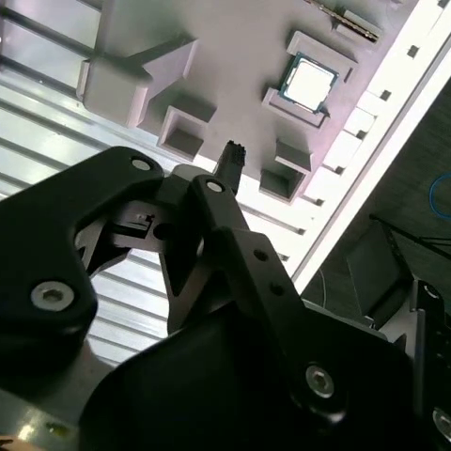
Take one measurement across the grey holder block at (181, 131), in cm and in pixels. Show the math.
Physical span ≈ 5.0 cm
Edge pixels: (174, 151), (195, 99)
Span in the image = sqrt((195 - 174)^2 + (151 - 99)^2) = 56 px
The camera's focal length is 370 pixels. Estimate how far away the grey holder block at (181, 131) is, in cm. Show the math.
Depth = focal length * physical span / span in the image = 370 * 5.0 / 56 = 33.0 cm
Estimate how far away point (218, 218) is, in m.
0.101
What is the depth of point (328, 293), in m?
1.604
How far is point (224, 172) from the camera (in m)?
0.147
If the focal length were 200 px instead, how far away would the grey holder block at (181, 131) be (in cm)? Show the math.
Depth = focal length * physical span / span in the image = 200 * 5.0 / 56 = 17.9 cm
